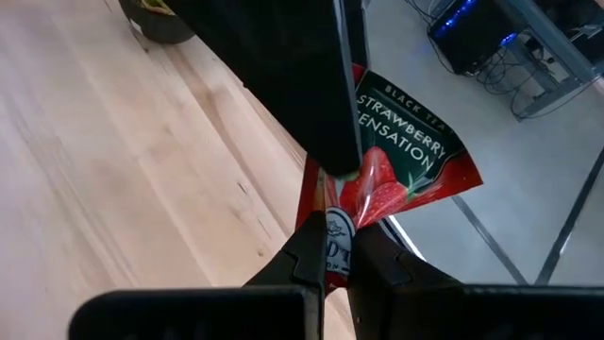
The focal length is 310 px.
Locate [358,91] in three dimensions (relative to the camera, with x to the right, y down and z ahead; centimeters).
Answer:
(1.7, -2.7, 10.3)

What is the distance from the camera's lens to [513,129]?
7.859 ft

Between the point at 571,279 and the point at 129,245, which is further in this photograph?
the point at 571,279

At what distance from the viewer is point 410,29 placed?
2.45m

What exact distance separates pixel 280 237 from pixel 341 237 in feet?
0.79

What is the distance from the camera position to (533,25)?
6.964 ft

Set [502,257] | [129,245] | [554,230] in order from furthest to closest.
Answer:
[554,230] → [502,257] → [129,245]

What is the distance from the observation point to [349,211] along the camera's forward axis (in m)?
0.09

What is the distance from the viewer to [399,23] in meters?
2.44

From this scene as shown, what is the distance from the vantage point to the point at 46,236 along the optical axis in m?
0.24

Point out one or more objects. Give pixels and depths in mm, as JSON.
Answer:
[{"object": "red sachet", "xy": [392, 161], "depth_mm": 99}]

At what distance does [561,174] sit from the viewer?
94.06 inches

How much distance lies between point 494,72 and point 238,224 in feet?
9.53

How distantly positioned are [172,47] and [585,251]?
2760mm

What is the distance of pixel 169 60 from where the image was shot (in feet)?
1.18

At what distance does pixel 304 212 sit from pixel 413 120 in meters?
0.05

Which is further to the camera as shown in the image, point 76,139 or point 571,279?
point 571,279

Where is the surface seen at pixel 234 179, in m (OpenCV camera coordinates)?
(-0.079, 0.010, 0.329)
